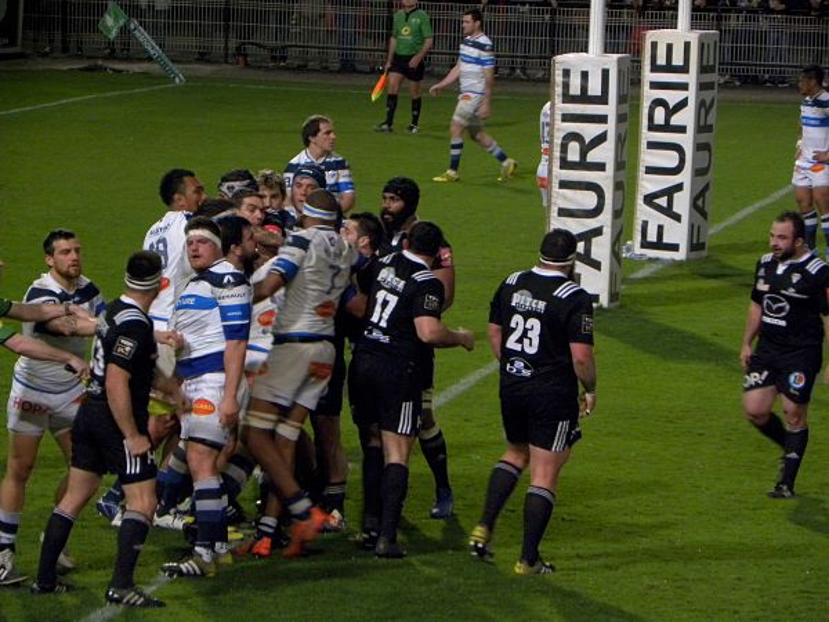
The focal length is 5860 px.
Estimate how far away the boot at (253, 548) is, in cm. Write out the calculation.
Edges: (234, 548), (272, 548)
True span ≈ 21.4 cm
Span in the image = 272 - 234 = 38 px
Distance from the camera = focal length · true span / span in the image = 5860 · 21.4 / 38 = 3300.1 cm
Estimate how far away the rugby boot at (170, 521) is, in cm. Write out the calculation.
Edges: (154, 515), (186, 520)
True span ≈ 18.4 cm
Span in the image = √((186 - 154)² + (520 - 515)²) = 32 px
Distance from the camera = focal length · true span / span in the image = 5860 · 18.4 / 32 = 3369.5 cm
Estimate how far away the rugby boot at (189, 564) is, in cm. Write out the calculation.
Edges: (161, 567), (217, 565)
True span ≈ 29.8 cm
Span in the image = √((217 - 161)² + (567 - 565)²) = 56 px
Distance from the camera = focal length · true span / span in the image = 5860 · 29.8 / 56 = 3118.4 cm
